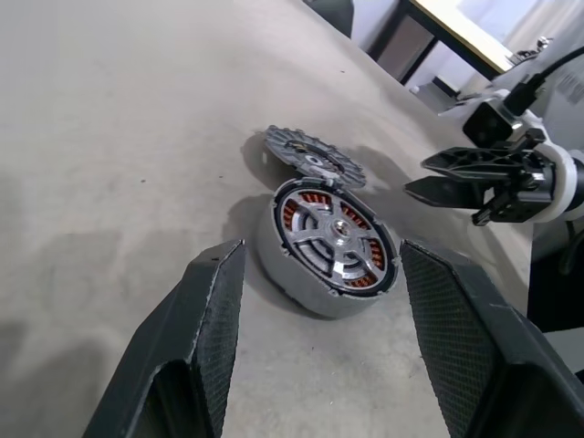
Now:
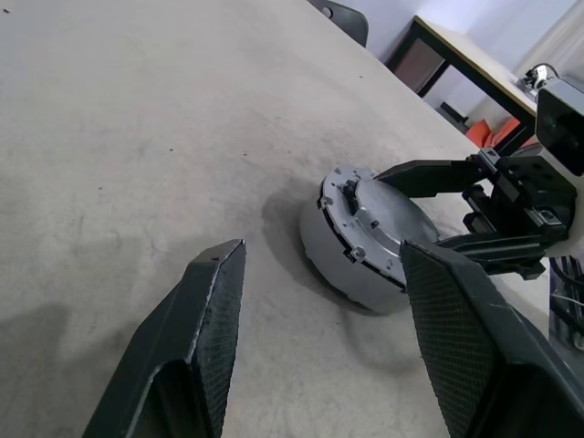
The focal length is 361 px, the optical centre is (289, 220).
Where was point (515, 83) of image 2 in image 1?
[508, 58]
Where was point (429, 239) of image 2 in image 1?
hidden
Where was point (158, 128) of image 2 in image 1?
[130, 158]
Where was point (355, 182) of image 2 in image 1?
moved
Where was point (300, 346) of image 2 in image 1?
[275, 376]
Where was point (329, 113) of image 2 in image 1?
[309, 117]
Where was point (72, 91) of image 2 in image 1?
[41, 128]
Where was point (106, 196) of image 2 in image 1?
[79, 241]
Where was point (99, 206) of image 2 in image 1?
[72, 253]
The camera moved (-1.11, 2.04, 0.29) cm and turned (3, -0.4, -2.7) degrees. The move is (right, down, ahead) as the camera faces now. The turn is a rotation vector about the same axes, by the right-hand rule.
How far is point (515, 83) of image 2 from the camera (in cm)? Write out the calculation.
Same point in image 1: (508, 58)
Lens distortion: too large to triangulate
Depth by eye ≈ 132.8 cm
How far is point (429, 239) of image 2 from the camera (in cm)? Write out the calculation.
Same point in image 1: hidden, so can't triangulate
Depth by eye ≈ 17.5 cm
